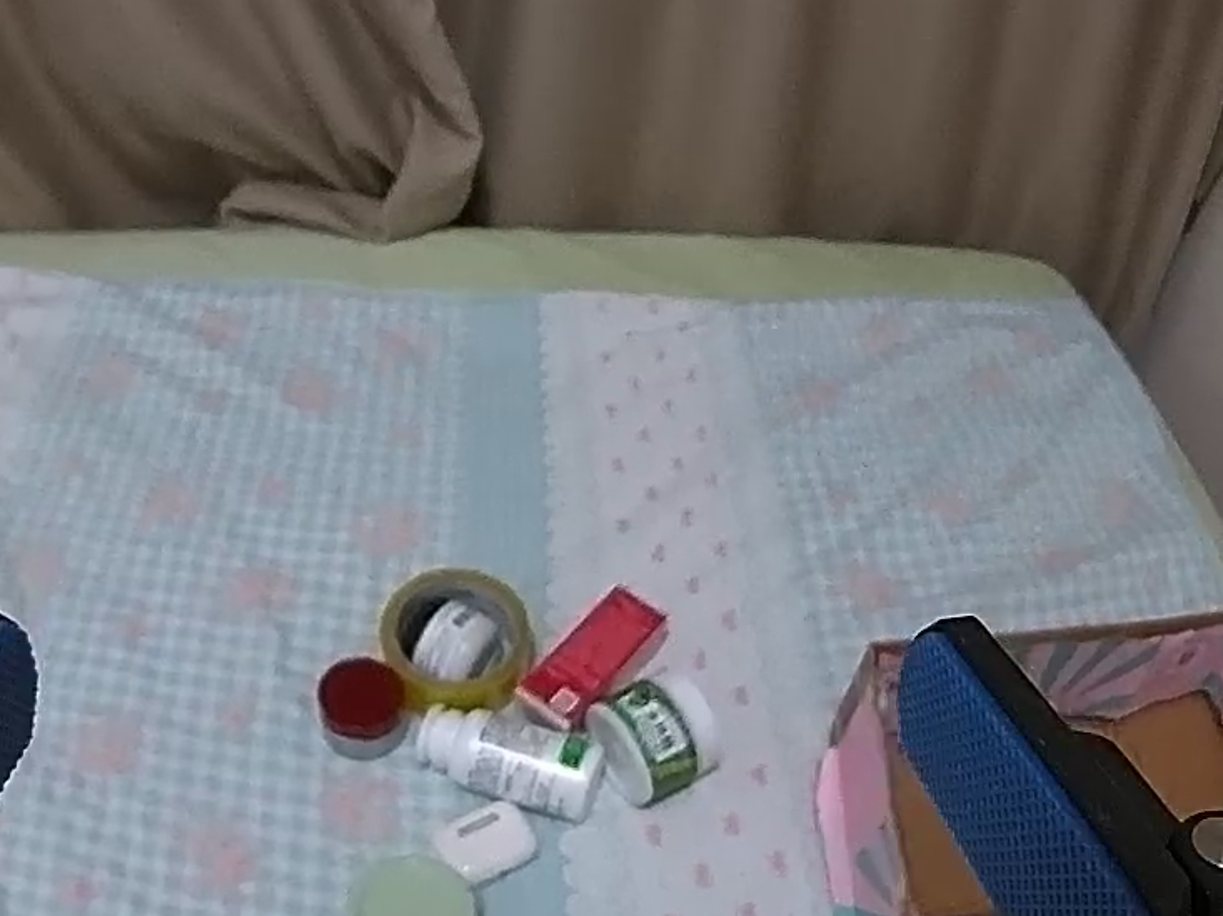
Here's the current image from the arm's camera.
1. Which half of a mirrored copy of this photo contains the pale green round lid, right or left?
right
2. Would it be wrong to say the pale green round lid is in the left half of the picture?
no
